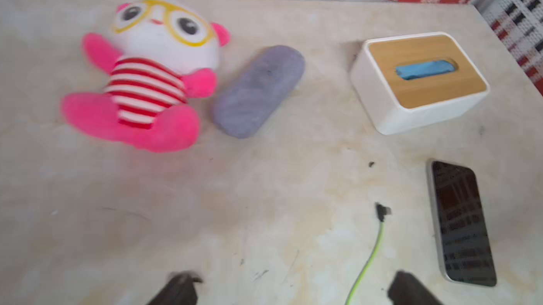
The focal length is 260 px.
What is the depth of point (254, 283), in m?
0.27
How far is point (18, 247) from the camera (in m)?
0.24
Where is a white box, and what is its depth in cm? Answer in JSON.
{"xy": [394, 119], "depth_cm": 35.6}
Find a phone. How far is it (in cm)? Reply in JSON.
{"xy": [464, 249], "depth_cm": 32.3}
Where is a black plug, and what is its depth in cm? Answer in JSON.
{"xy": [381, 210], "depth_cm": 33.0}
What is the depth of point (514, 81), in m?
0.52
